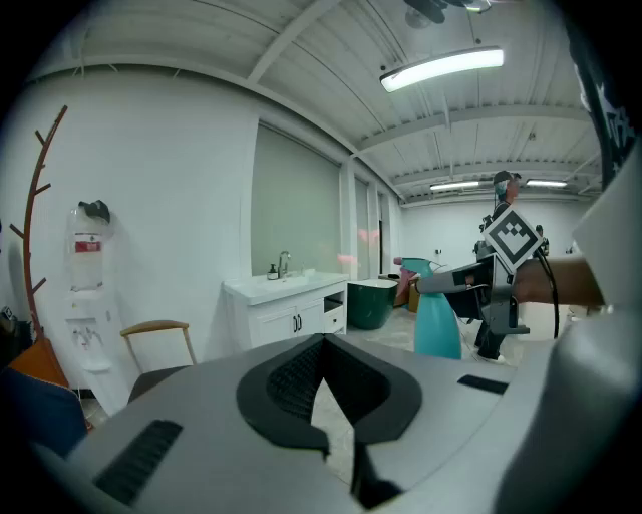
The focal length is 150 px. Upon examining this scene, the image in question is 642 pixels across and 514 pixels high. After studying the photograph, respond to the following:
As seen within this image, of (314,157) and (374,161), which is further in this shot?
(374,161)

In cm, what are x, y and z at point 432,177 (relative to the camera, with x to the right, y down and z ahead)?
(263.6, -188.4, 287.1)

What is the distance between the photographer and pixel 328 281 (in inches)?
49.14

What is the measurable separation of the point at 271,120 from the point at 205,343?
93.97 inches

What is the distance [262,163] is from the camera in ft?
4.67

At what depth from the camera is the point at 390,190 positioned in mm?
3897

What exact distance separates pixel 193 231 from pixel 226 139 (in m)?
0.87

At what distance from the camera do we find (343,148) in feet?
7.46

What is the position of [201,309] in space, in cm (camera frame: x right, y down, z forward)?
(-90.3, 40.0, 92.3)

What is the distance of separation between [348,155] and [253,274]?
2497 millimetres

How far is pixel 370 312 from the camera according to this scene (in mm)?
1773

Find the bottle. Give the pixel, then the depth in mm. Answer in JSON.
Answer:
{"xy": [435, 324], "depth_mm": 186}

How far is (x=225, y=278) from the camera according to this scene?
1072mm

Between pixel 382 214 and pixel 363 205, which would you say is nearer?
pixel 363 205

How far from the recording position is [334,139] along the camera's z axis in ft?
6.86

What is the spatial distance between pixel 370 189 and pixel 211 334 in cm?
368.8

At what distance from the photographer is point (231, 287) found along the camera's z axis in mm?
958

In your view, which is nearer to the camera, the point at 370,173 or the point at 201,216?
the point at 201,216
